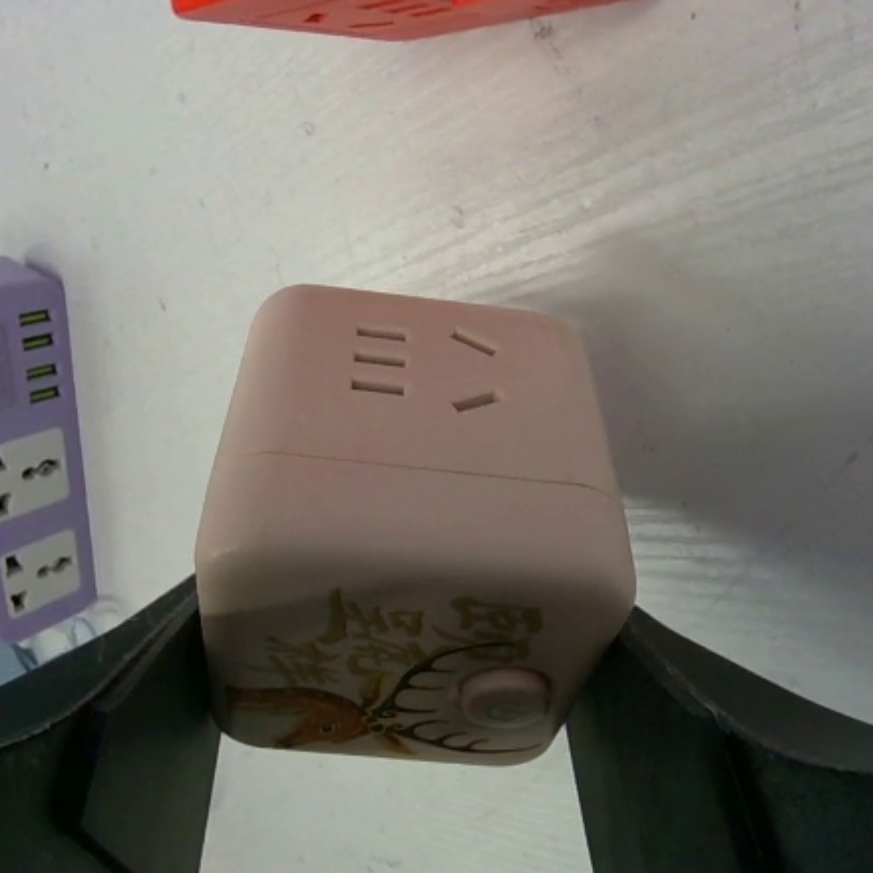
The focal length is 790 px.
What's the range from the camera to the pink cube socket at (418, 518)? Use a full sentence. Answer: Relative to the camera, the pink cube socket at (418, 518) sits at a depth of 10.1 cm.
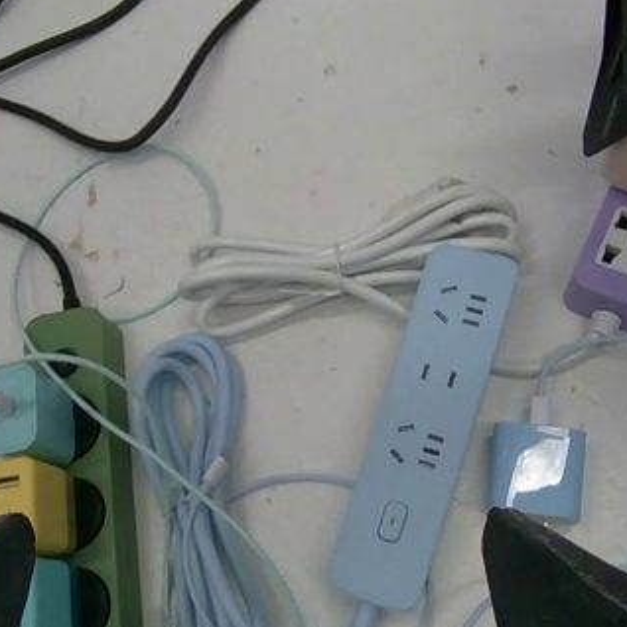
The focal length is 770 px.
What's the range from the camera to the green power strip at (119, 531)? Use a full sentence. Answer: Relative to the camera, the green power strip at (119, 531) sits at a depth of 38.0 cm.
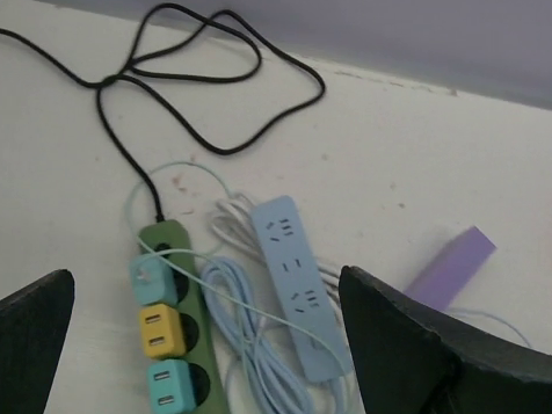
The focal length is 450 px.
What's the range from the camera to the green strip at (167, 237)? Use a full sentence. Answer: Relative to the camera, the green strip at (167, 237) sits at a depth of 44.6 cm.
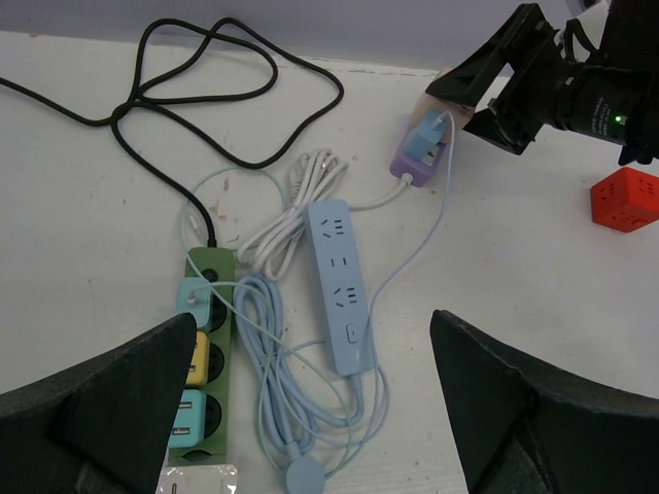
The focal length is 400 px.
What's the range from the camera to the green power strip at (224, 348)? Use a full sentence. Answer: Relative to the camera, the green power strip at (224, 348) sits at a depth of 36.5 cm.
